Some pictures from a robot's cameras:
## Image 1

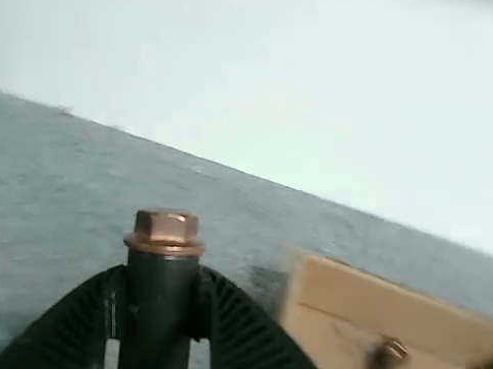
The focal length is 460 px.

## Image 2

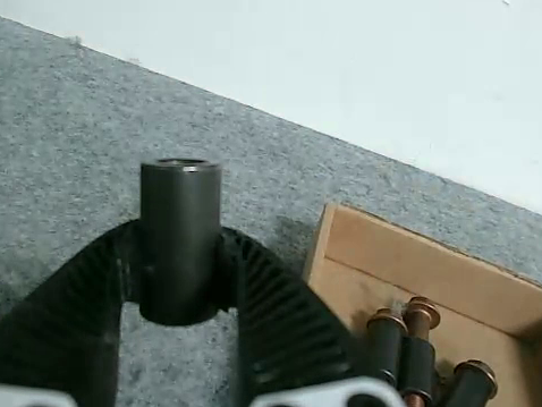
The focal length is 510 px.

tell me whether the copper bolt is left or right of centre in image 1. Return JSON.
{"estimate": "left"}

